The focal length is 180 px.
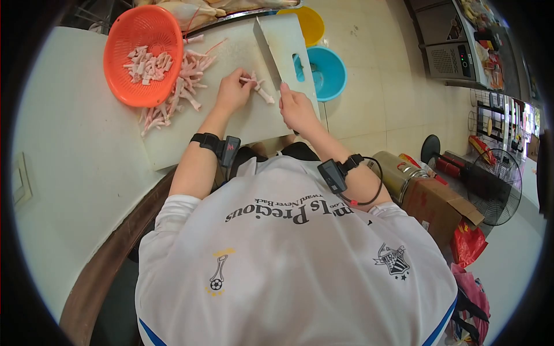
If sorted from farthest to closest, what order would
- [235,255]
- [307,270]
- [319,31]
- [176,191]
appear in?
1. [319,31]
2. [176,191]
3. [235,255]
4. [307,270]

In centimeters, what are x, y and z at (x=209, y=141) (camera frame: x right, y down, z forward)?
(-15.0, -6.8, 34.6)

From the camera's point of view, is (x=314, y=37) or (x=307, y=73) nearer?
(x=307, y=73)

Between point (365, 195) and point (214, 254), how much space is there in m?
0.31

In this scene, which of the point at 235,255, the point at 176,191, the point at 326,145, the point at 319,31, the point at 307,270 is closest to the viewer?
the point at 307,270

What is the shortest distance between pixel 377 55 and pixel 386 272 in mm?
1758

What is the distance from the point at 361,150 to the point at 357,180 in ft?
4.41

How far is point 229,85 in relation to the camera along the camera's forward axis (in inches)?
14.87

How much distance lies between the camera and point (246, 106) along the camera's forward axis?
18.91 inches

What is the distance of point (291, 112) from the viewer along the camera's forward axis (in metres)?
0.36

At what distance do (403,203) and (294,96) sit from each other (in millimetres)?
1177

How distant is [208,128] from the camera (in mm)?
354

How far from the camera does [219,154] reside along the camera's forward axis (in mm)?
370

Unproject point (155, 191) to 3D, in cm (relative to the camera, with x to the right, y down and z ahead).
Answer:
(-43.5, 6.1, 50.1)

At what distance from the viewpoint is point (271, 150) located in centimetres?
129.4

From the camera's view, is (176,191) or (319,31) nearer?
(176,191)

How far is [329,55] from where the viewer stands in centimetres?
91.0

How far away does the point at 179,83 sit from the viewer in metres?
0.39

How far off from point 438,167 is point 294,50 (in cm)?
231.1

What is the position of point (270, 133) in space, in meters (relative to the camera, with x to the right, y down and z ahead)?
(-0.031, -0.117, 0.507)

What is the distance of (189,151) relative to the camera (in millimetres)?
331

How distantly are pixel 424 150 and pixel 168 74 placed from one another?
247.6 centimetres
